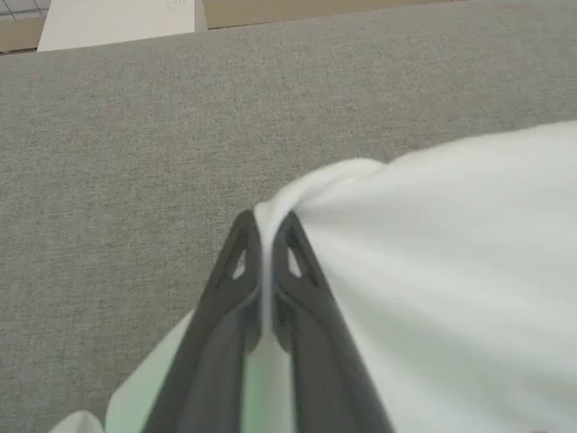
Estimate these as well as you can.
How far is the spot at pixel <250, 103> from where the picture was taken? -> 207 mm.
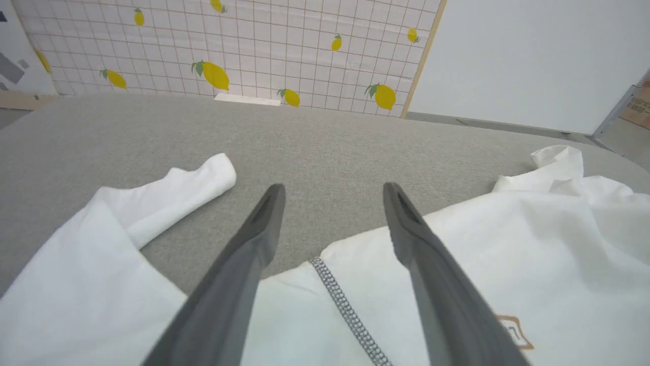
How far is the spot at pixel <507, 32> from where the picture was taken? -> 939 mm.
